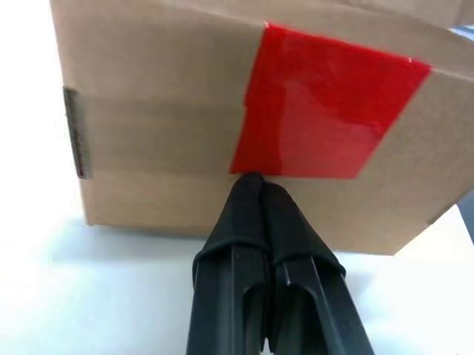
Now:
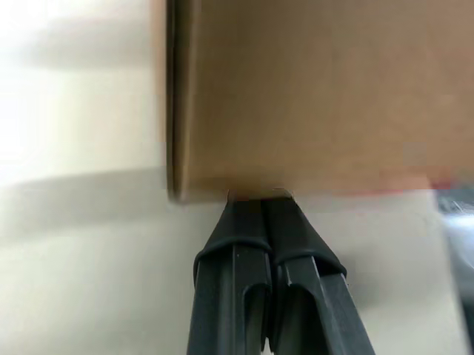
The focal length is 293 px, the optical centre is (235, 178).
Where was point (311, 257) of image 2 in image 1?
on the gripper
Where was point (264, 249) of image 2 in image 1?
on the gripper
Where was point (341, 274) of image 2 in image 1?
on the gripper
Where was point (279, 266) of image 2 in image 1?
on the gripper
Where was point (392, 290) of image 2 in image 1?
out of view
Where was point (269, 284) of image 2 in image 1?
on the gripper
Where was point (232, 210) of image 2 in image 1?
on the gripper
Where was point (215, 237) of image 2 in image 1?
on the gripper
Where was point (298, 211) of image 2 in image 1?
on the gripper
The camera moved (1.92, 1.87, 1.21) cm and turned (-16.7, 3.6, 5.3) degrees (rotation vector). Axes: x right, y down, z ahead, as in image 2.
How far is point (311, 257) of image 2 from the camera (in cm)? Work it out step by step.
Same point in image 1: it moves with the camera, so can't triangulate
Depth by eye ~ 6.2 cm
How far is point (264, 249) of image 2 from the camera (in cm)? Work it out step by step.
Same point in image 1: it moves with the camera, so can't triangulate
Depth by eye ~ 6.3 cm
